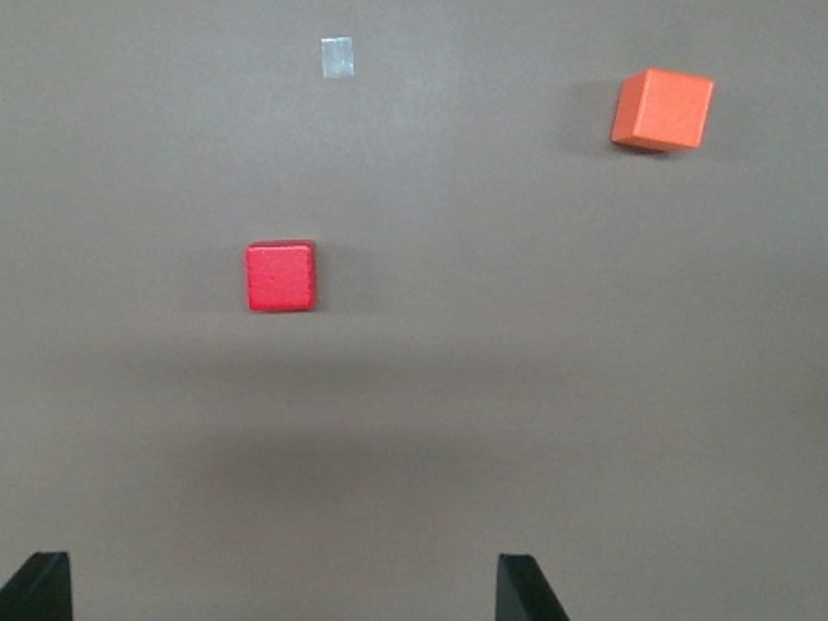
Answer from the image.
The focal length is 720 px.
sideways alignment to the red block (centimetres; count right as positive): -2.7
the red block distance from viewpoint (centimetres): 53.7
